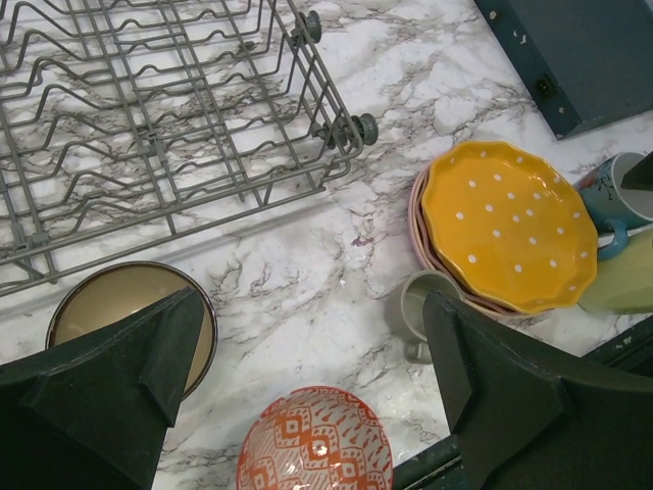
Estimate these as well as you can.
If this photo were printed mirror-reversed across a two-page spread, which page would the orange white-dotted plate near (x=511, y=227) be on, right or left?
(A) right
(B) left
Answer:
B
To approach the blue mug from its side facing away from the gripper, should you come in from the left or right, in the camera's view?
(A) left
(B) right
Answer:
B
